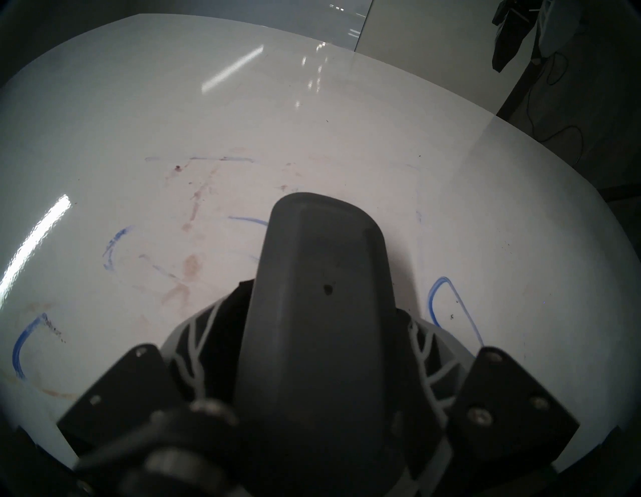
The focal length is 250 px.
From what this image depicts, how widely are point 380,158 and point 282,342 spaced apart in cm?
20.1

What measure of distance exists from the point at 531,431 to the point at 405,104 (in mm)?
420

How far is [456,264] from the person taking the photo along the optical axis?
0.537 ft

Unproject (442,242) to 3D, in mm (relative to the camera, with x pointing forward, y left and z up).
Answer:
(174, -91, 3)

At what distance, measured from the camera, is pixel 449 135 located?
1.062 feet

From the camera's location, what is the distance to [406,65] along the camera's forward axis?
148.2 cm

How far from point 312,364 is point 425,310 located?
0.086 metres

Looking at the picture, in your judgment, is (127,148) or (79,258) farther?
(127,148)

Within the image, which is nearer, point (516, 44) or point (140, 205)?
point (140, 205)

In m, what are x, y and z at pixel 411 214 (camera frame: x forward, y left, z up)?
(0.184, -0.071, 0.025)

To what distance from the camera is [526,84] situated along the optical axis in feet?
4.495

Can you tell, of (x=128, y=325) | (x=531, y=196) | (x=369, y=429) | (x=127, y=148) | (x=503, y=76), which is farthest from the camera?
(x=503, y=76)

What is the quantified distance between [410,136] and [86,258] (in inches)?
12.46

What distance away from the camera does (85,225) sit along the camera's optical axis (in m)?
0.107

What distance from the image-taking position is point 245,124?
0.200 metres

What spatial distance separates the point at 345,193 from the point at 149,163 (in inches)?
5.27

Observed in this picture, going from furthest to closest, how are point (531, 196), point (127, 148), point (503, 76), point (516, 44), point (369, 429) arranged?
point (503, 76) → point (531, 196) → point (516, 44) → point (127, 148) → point (369, 429)

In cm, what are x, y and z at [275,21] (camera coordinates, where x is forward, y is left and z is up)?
(139.8, 29.7, 150.9)

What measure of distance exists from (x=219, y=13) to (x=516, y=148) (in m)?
2.028

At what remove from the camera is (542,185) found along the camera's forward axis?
0.339 m

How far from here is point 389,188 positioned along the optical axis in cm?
19.8

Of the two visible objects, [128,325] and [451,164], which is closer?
[128,325]

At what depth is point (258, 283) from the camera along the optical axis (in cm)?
8.7
